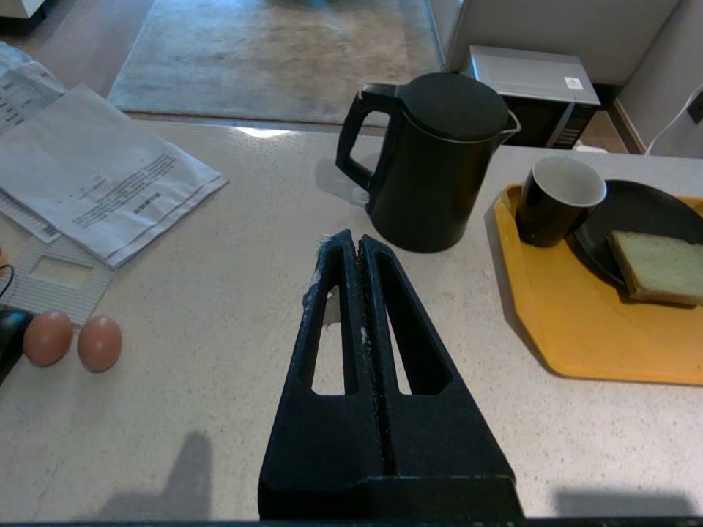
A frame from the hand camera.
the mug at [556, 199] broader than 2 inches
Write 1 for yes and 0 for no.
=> 1
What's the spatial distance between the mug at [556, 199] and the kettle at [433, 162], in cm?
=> 17.8 centimetres
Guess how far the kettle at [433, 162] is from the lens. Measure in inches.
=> 20.7 inches
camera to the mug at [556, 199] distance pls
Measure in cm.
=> 57.6 centimetres
